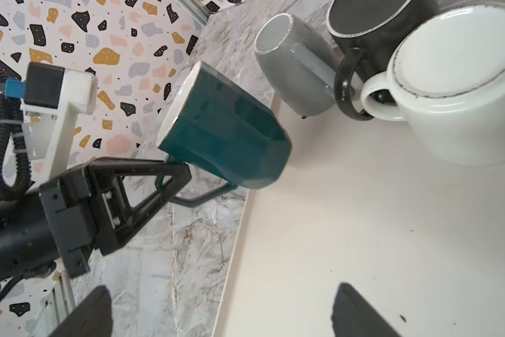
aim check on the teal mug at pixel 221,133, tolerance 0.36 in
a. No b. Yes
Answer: a
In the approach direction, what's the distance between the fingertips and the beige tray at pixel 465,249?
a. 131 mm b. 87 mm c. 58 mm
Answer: b
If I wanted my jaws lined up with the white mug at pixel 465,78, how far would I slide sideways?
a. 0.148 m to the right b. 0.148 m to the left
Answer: a
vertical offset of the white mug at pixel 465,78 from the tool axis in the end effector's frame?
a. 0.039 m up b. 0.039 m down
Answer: a
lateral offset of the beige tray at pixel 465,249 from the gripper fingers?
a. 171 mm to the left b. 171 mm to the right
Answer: b
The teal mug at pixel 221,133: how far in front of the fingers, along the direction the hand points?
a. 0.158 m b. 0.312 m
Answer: a
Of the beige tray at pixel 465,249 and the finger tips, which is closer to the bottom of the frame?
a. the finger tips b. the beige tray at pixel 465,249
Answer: a
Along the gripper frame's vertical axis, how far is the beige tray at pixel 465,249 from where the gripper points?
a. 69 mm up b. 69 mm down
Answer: b
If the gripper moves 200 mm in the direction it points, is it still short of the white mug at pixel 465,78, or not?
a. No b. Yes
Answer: a
